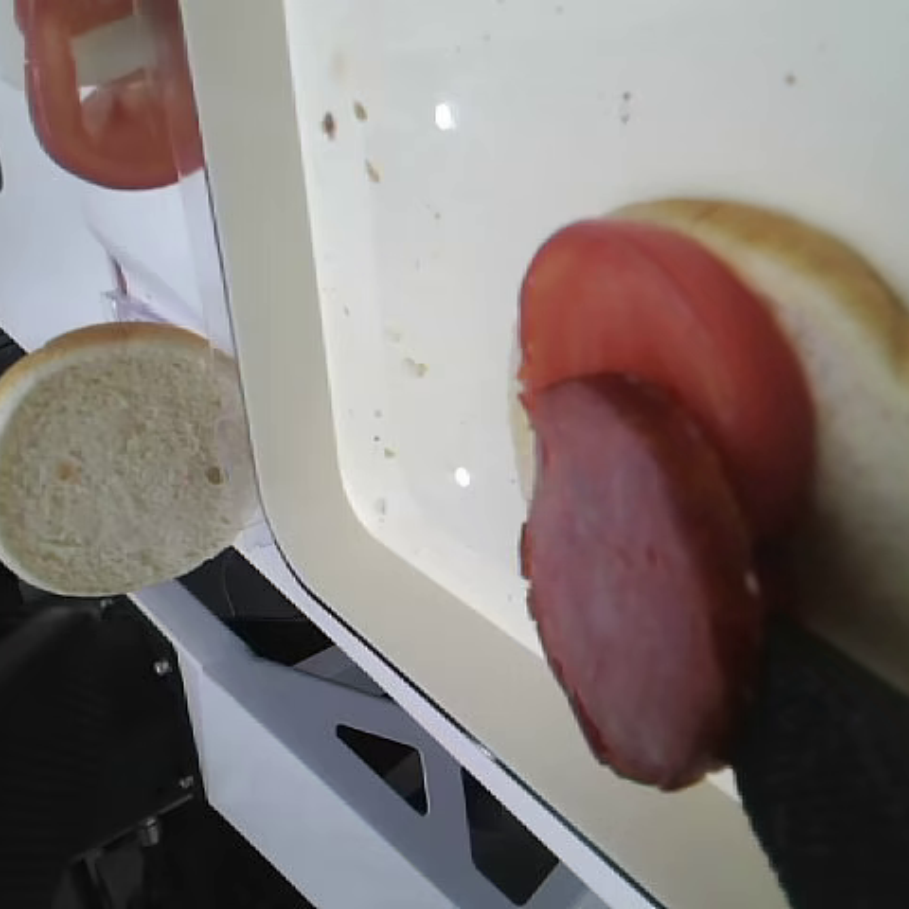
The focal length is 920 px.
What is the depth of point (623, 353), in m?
0.14
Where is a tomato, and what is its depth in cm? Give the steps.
Location: (627, 298)
Opposite edges: (528, 270), (814, 442)
Span in pixels = √((814 - 528)² + (442 - 270)²) = 334 px
Actual span ≈ 5.3 cm
Depth = focal length · actual span / span in pixels = 920 · 5.3 / 334 = 14.6 cm
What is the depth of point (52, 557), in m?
0.29
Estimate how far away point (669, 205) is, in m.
0.14
